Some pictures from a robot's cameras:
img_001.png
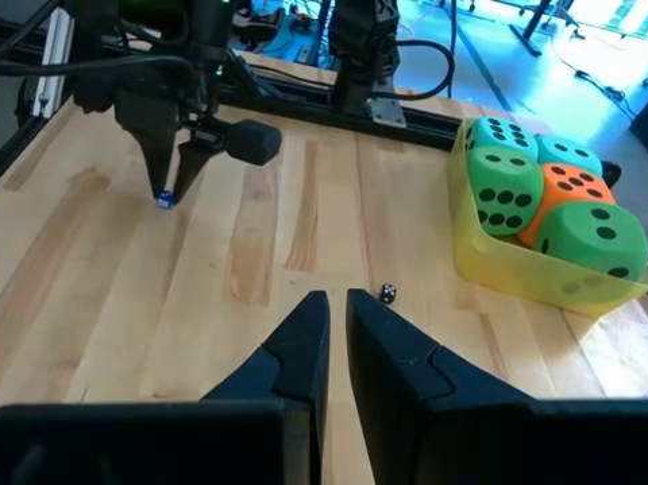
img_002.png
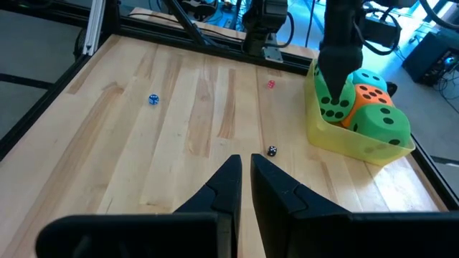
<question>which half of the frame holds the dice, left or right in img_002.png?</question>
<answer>right</answer>
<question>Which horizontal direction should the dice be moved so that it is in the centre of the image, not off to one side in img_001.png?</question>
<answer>left</answer>
